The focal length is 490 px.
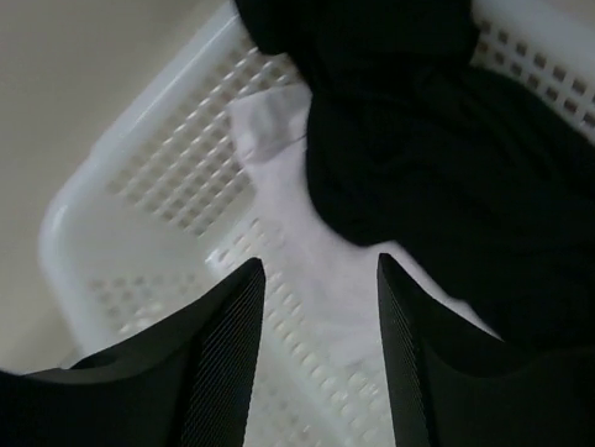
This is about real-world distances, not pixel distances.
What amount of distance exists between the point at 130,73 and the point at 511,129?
0.196 meters

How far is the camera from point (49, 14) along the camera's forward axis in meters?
0.213

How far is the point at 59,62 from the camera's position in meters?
0.231

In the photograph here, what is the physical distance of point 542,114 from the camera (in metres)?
0.214

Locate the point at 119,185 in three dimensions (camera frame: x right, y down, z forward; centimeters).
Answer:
(-10.1, -2.2, 28.3)

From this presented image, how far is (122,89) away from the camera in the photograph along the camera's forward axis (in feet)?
0.866

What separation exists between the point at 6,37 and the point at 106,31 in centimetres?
4.2

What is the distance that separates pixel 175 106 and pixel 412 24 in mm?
136

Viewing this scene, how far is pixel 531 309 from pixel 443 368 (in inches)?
7.52

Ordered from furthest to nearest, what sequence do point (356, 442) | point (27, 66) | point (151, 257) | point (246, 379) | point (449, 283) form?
point (151, 257) > point (356, 442) > point (449, 283) > point (27, 66) > point (246, 379)

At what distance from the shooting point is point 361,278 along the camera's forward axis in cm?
28.5

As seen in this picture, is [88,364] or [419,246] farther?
[419,246]

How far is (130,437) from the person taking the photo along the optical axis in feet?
0.188

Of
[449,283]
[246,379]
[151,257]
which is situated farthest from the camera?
[151,257]

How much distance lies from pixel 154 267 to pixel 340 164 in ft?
0.437

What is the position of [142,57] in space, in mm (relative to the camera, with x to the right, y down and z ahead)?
(-81, -87, 257)

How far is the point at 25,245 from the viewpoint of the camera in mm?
303

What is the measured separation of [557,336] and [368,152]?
0.131 metres

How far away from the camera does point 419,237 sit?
25.7 centimetres

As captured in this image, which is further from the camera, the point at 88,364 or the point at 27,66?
the point at 27,66

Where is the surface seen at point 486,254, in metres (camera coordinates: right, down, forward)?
(0.094, 0.016, 0.236)

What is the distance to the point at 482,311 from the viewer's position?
247 mm

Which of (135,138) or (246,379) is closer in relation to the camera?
(246,379)
